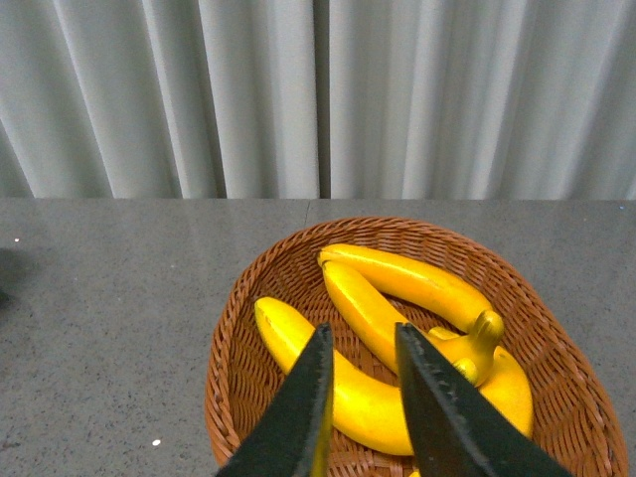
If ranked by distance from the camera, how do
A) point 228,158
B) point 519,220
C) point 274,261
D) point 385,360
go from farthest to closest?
1. point 228,158
2. point 519,220
3. point 274,261
4. point 385,360

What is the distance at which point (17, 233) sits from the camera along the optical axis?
0.568 metres

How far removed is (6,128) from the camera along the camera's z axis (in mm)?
603

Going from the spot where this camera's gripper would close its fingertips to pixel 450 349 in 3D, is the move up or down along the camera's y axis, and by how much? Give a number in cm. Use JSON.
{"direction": "down", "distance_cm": 5.3}

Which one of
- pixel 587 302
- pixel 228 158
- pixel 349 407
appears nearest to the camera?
pixel 349 407

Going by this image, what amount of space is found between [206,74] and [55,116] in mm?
251

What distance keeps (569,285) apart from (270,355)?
354mm

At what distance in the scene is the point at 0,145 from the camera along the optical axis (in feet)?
2.093

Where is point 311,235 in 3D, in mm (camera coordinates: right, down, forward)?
(-7, -9, 428)

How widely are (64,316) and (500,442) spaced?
1.523 ft

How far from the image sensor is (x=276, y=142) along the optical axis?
0.645m

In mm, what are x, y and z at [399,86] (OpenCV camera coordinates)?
(123, -237, 597)

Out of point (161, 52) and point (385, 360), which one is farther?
point (161, 52)

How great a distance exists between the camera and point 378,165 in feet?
2.200

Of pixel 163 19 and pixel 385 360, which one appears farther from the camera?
pixel 163 19

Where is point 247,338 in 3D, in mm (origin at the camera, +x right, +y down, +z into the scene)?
(-58, 79, 327)

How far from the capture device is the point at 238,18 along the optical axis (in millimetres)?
546

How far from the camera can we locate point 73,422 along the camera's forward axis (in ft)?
1.021

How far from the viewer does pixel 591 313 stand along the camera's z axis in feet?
1.361

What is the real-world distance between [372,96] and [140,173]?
397 millimetres

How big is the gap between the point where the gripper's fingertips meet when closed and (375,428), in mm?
189

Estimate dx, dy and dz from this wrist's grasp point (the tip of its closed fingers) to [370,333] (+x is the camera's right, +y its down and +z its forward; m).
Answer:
(0.037, 0.056, 0.244)

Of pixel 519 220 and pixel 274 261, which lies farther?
pixel 519 220

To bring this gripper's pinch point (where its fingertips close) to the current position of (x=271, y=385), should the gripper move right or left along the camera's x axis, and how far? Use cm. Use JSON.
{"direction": "left", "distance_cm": 4.6}

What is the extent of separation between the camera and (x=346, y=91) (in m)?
0.580

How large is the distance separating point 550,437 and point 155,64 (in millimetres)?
653

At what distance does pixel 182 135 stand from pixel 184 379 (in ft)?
1.312
